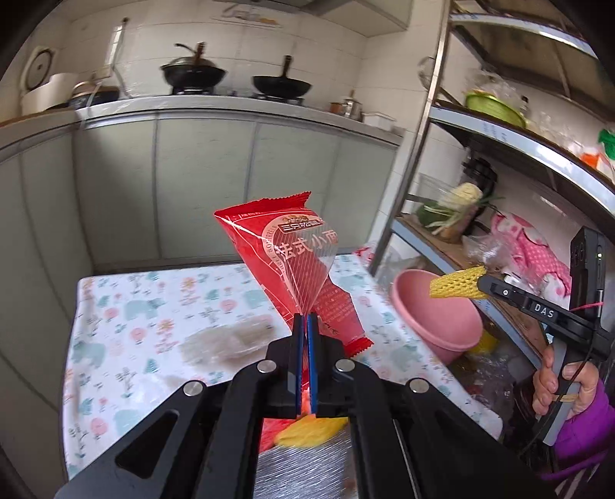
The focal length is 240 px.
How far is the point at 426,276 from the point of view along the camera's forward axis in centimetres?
50.0

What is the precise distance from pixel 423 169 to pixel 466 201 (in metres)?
0.56

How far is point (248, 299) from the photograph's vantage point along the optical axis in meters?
0.34

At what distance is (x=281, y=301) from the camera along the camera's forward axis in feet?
0.43

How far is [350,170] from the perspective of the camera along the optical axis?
1.10m

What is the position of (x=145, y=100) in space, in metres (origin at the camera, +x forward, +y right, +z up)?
(0.550, -0.576, 0.578)

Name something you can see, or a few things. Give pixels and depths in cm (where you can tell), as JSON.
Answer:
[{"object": "metal shelf rack", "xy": [500, 127]}, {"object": "floral cloth", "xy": [127, 307], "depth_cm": 26.0}, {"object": "red snack wrapper", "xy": [292, 261], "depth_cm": 13.0}, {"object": "net", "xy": [456, 283]}, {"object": "pink bin", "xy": [438, 319], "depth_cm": 51.2}, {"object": "clear plastic bag", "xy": [227, 340]}]

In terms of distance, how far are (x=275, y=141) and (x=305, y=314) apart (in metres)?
0.93

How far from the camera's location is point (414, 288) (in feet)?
1.69

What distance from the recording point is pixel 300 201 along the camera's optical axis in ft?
0.53

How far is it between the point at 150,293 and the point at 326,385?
12.68 inches

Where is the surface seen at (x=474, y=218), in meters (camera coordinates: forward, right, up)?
(0.655, 0.577, 0.146)

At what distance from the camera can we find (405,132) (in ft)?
3.48

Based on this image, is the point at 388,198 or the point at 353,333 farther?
the point at 388,198

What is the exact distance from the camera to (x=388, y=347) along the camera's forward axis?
317 mm

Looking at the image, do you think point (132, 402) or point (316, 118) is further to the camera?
point (316, 118)

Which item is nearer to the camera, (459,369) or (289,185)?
(459,369)

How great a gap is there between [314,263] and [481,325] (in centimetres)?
44.8
